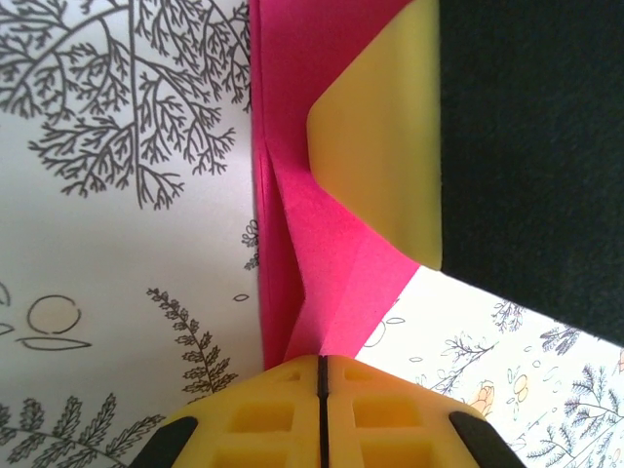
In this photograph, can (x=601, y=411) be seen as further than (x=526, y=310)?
Yes

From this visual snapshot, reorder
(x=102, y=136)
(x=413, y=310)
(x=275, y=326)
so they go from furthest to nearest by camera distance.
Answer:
(x=413, y=310)
(x=275, y=326)
(x=102, y=136)

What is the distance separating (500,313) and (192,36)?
0.419 ft

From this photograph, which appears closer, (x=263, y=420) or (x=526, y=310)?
(x=263, y=420)

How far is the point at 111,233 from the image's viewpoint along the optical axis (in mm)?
67

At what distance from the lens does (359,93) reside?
58mm

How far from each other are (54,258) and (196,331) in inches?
1.15

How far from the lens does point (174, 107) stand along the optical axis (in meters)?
0.07

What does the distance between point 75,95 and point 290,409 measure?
65 mm

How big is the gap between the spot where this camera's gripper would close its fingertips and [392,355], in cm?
2.6

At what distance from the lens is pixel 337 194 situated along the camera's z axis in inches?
2.83

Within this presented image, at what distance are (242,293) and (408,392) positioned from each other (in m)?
0.04

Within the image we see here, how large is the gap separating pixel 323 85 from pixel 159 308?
5.7 centimetres

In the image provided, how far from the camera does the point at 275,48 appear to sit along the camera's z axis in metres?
0.07

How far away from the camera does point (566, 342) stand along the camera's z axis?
0.17 m

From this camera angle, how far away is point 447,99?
46mm

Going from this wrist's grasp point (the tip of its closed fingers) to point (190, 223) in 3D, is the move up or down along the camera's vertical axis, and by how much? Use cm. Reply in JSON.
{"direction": "up", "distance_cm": 3.6}

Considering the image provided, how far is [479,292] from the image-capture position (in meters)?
0.13

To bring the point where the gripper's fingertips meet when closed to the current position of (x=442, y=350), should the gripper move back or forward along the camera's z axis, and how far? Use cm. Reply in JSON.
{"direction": "forward", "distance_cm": 2.7}

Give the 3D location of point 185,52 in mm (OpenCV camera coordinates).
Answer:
(-23, -33, 68)

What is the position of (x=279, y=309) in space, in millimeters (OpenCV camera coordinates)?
(-8, 17, 87)

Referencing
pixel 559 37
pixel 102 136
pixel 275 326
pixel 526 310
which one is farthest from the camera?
pixel 526 310

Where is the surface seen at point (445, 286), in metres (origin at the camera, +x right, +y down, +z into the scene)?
(0.040, 0.016, 0.116)

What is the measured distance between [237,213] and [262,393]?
1.40 inches

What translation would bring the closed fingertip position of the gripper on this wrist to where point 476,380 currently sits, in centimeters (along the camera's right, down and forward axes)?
(5.5, 1.8, 4.0)

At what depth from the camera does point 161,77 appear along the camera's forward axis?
0.07m
